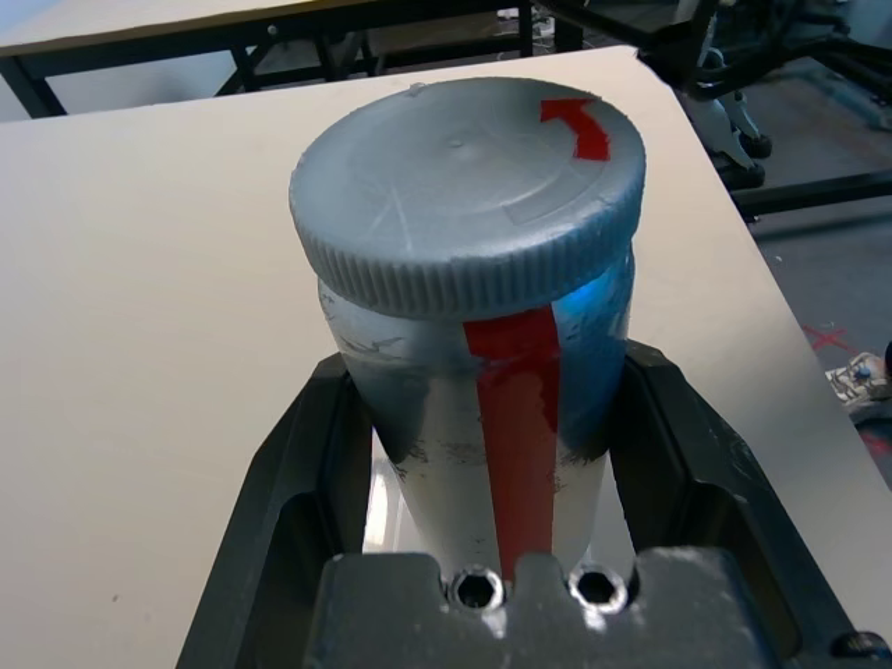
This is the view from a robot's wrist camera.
**hey, quick one: which side does the red arrow need to scoot toward to be centred horizontally in the picture?**
Left.

**Is the grey cap at (x=466, y=198) narrow enough for gripper fingers that max out at 0.1 m?**
Yes.

**Relative to the red arrow at (x=593, y=142), how far left/right, up/down and forward/back is the grey cap at (x=466, y=198), using the camera's directions? No need to be exact.**
Left: 0.02 m, then down: 0.01 m, then back: 0.01 m.

